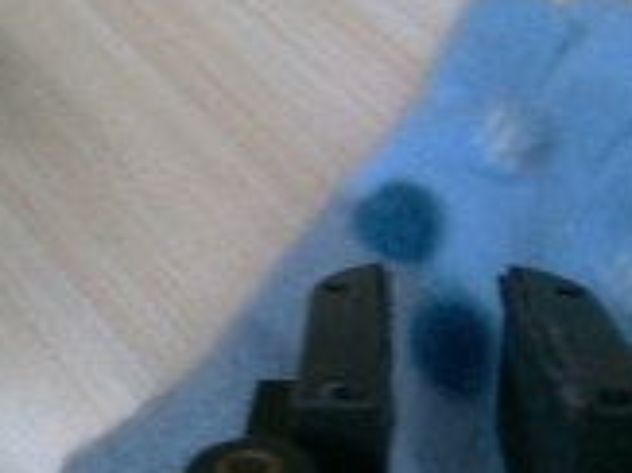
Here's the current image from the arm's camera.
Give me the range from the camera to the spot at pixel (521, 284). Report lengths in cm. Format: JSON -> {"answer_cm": 9.5}
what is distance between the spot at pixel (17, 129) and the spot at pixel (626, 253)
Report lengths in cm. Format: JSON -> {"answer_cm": 12.3}
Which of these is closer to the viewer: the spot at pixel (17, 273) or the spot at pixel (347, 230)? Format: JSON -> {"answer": "spot at pixel (347, 230)"}
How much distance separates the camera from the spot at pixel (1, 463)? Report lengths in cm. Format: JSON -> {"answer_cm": 15.7}
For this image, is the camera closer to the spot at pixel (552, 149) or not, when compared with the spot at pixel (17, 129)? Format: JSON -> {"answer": true}
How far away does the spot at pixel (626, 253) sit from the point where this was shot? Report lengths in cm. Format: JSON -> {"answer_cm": 10.6}
